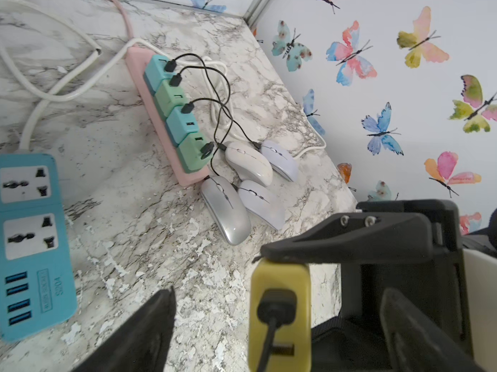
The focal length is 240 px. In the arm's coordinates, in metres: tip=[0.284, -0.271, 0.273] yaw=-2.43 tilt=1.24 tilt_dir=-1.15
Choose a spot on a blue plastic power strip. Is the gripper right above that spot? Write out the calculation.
Blue plastic power strip: at (31, 240)
Where the gripper would land: (273, 298)
Gap right in the image ≈ -0.102 m
Gap up in the image ≈ 0.065 m
Image right, in the arm's axes = (cos(yaw), sin(yaw)) = (cos(-2.43), sin(-2.43)) = (-0.757, -0.653)
Image up, in the arm's axes = (-sin(yaw), cos(yaw)) = (0.653, -0.757)
Move = gap right × image right + gap up × image up = -0.102 × (-0.757, -0.653) + 0.065 × (0.653, -0.757) = (0.120, 0.017) m
Goal = tip + move = (0.284, -0.271) + (0.120, 0.017) = (0.404, -0.254) m
Distance to move = √(0.120² + 0.017²) = 0.121 m
Lined up (within 0.02 m)? 0.121 ≥ 0.02, so no
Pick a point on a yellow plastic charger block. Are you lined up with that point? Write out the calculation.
Yellow plastic charger block: at (279, 325)
Where the gripper would land: (273, 298)
Gap right in the image ≈ 0.003 m
Gap up in the image ≈ -0.009 m
Image right, in the arm's axes = (cos(yaw), sin(yaw)) = (cos(-2.43), sin(-2.43)) = (-0.757, -0.653)
Image up, in the arm's axes = (-sin(yaw), cos(yaw)) = (0.653, -0.757)
Move = gap right × image right + gap up × image up = 0.003 × (-0.757, -0.653) + (-0.009) × (0.653, -0.757) = (-0.008, 0.005) m
Goal = tip + move = (0.284, -0.271) + (-0.008, 0.005) = (0.276, -0.266) m
Distance to move = √((-0.008)² + 0.005²) = 0.009 m
Lined up (within 0.02 m)? 0.009 < 0.02, so yes
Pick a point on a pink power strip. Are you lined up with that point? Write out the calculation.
Pink power strip: at (188, 177)
Where the gripper would land: (273, 298)
Gap right in the image ≈ 0.023 m (as if seen from straight overhead; perspective puts the point's pixel left of the landing spot)
Gap up in the image ≈ 0.185 m
Image right, in the arm's axes = (cos(yaw), sin(yaw)) = (cos(-2.43), sin(-2.43)) = (-0.757, -0.653)
Image up, in the arm's axes = (-sin(yaw), cos(yaw)) = (0.653, -0.757)
Move = gap right × image right + gap up × image up = 0.023 × (-0.757, -0.653) + 0.185 × (0.653, -0.757) = (0.103, -0.155) m
Goal = tip + move = (0.284, -0.271) + (0.103, -0.155) = (0.387, -0.426) m
Distance to move = √(0.103² + (-0.155)²) = 0.186 m
Lined up (within 0.02 m)? 0.186 ≥ 0.02, so no
